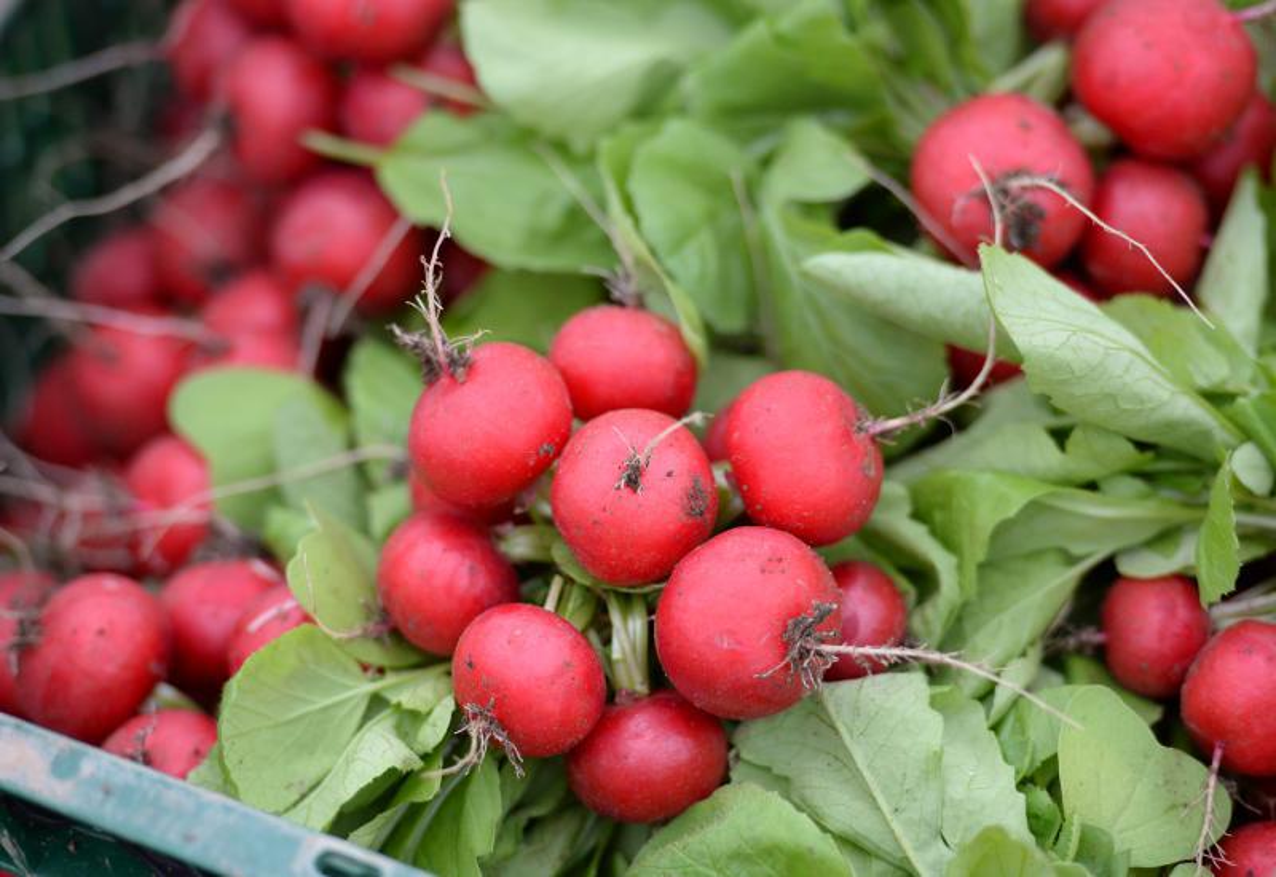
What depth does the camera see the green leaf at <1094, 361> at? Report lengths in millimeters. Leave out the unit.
313

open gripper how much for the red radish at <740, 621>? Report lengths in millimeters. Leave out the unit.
30

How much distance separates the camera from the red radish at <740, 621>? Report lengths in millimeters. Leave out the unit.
295

